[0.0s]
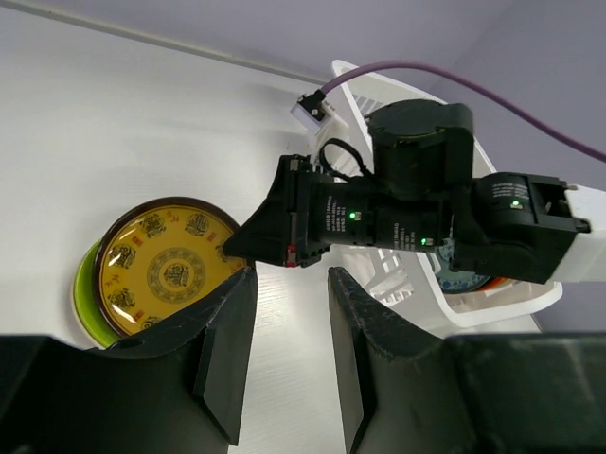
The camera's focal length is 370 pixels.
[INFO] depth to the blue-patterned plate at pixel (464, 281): 524 millimetres
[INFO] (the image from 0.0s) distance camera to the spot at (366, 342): 73 millimetres
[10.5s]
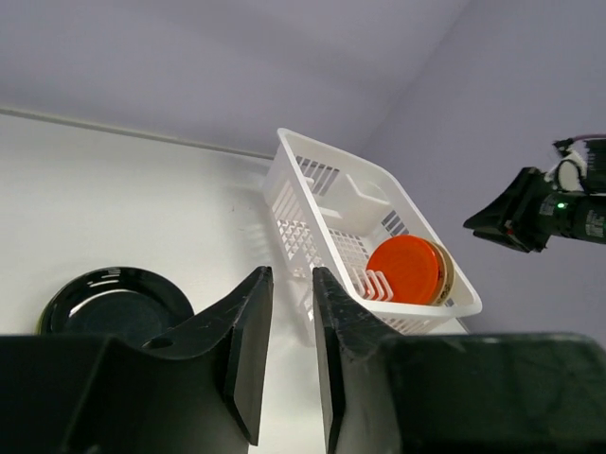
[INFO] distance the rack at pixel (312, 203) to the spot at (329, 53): 445 millimetres
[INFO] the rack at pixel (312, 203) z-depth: 571 millimetres
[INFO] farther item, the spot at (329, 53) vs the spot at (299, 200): The spot at (329, 53)
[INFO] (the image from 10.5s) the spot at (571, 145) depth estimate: 484 millimetres
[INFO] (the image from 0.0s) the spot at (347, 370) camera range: 88 millimetres
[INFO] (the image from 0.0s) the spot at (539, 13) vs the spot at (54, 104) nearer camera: The spot at (54, 104)
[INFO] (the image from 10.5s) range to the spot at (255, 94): 825 millimetres
